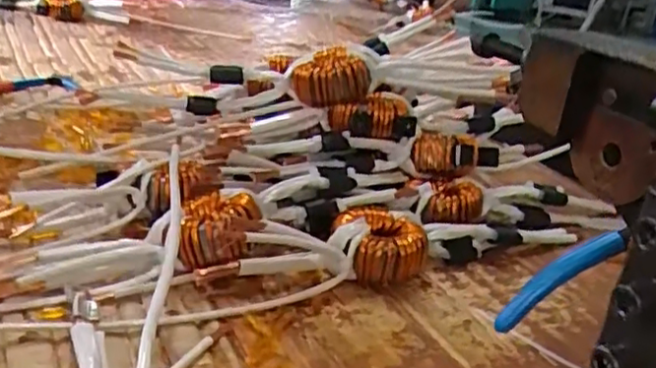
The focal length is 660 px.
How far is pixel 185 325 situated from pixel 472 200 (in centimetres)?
31.0

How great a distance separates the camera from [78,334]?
40.3cm

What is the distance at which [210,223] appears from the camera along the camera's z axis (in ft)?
1.630

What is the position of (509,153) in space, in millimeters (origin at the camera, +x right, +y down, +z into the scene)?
(203, -35, 738)

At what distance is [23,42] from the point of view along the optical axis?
3.498 ft

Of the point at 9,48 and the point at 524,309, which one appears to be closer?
the point at 524,309

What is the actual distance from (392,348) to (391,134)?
0.250 metres

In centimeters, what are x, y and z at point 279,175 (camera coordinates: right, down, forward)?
(-4.4, -0.7, 58.8)

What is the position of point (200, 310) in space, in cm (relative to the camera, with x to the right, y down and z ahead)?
(-9.2, 9.2, 47.6)

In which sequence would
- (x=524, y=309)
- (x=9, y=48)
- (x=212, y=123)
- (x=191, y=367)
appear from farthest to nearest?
(x=9, y=48), (x=212, y=123), (x=191, y=367), (x=524, y=309)

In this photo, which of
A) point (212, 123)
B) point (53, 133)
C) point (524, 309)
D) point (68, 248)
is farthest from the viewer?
point (53, 133)

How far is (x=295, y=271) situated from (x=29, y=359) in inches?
8.03

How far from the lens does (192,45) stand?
1239 mm

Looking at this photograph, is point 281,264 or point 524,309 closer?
point 524,309

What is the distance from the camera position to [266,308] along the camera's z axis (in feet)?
1.588

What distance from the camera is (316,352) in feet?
1.491

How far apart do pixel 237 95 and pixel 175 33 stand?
0.655 meters

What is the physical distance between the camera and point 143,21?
4.428ft

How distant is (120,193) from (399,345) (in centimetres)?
25.5

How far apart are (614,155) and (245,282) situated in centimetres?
32.6

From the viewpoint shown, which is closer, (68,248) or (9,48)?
(68,248)

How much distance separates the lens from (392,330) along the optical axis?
48.9cm

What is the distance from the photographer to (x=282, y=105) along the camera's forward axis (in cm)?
66.9
